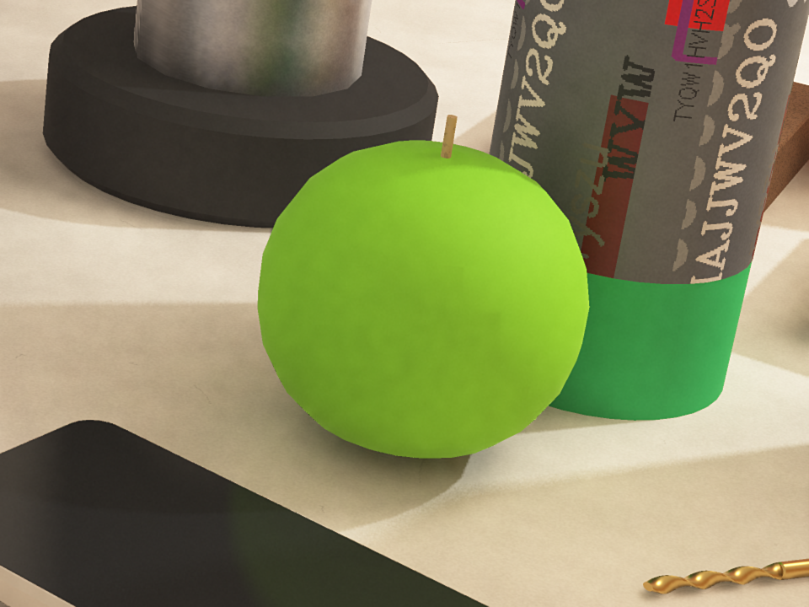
- camera proximity pixel [468, 174] vs pixel [56, 174]: pixel [468, 174]
- nearer item, pixel [286, 110] vs pixel [463, 302]: pixel [463, 302]
- distance camera to pixel [485, 166]: 50.1 cm
- measured depth of pixel [465, 134]: 75.5 cm
- pixel [616, 147] distance from lens: 52.7 cm
